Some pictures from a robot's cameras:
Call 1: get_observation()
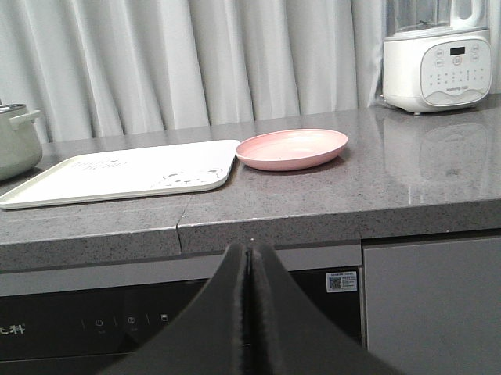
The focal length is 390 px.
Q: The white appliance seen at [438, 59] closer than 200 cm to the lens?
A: yes
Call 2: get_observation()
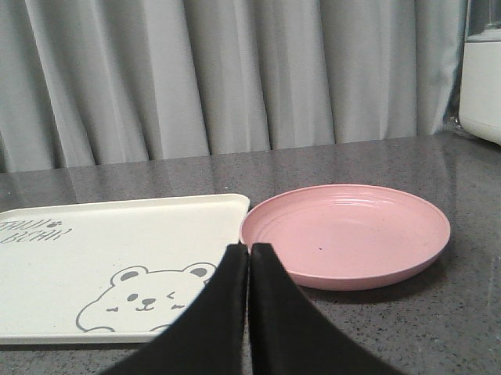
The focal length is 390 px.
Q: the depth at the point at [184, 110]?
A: roughly 77.6 cm
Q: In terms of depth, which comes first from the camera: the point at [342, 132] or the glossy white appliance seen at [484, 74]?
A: the glossy white appliance seen at [484, 74]
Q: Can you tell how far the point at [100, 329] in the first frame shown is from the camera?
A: roughly 56.1 cm
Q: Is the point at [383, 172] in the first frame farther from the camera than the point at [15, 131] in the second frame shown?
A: no
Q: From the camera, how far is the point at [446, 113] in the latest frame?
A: roughly 73.3 cm
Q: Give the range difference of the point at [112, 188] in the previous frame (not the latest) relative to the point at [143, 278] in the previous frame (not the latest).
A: roughly 12.1 cm
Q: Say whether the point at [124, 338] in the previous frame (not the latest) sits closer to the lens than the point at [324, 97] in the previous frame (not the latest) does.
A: yes
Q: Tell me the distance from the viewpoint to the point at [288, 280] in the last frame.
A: roughly 9.4 cm
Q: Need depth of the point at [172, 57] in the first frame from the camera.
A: roughly 103.9 cm
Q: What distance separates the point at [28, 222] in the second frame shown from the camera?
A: roughly 55.5 cm
